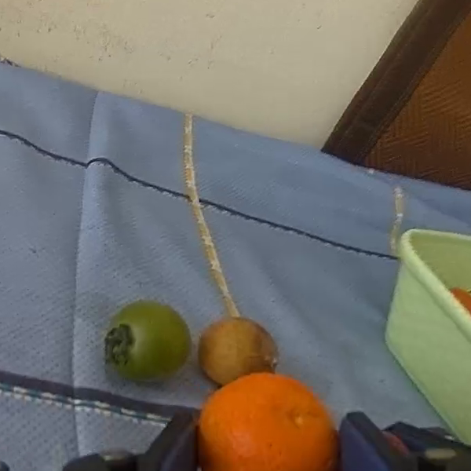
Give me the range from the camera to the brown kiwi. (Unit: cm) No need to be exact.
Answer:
Estimated at 21cm.
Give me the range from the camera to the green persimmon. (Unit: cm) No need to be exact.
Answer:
Estimated at 19cm.
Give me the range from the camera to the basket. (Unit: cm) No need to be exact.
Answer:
Estimated at 27cm.
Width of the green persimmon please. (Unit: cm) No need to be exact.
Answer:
It measures about 3cm.
